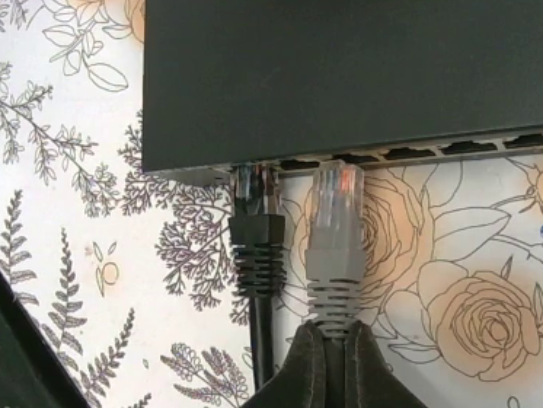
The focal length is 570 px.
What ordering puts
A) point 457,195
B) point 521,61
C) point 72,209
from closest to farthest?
1. point 521,61
2. point 457,195
3. point 72,209

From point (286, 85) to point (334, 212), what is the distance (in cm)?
3.2

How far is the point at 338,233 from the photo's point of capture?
0.141 m

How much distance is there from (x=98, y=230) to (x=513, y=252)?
0.137 m

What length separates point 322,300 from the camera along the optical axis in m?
0.140

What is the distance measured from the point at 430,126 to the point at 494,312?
0.049 m

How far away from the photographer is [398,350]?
0.143 metres

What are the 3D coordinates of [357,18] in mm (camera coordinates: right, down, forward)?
(20, -42, 133)

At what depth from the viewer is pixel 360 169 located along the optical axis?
145 millimetres

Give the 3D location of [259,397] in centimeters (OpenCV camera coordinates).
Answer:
(-0.2, 3.2, 9.4)

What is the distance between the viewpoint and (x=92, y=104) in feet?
0.699

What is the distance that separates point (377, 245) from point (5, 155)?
6.14 inches

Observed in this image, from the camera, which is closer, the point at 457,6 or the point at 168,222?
the point at 457,6

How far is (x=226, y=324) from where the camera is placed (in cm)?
17.2

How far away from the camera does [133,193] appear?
0.649ft

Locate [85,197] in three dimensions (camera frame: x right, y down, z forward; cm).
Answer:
(-6.4, -0.2, 20.9)

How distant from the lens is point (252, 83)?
0.478 ft

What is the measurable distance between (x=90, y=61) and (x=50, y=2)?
0.034 m

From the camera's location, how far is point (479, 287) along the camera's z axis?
0.135m

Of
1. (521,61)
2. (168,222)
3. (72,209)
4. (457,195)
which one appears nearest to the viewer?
(521,61)

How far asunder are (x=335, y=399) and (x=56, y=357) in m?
0.128

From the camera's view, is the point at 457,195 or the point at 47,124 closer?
the point at 457,195

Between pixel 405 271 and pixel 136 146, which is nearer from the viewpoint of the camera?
pixel 405 271
